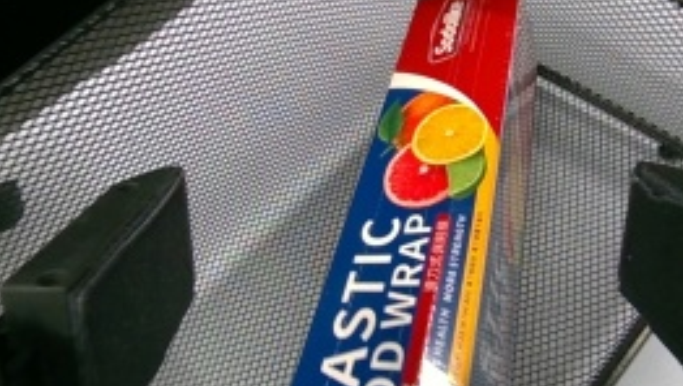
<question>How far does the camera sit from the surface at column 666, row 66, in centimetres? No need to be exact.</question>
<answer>It's roughly 24 cm from the lens.</answer>
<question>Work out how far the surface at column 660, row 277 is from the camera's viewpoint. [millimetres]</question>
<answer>86 mm.</answer>
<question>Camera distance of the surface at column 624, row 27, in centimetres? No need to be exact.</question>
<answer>It's 24 cm away.</answer>
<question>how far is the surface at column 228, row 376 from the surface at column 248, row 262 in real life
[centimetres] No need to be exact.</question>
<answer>Roughly 6 cm.</answer>
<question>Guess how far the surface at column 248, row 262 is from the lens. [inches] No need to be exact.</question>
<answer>Roughly 12 in.</answer>
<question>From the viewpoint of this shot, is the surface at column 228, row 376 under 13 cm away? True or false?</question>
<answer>false</answer>
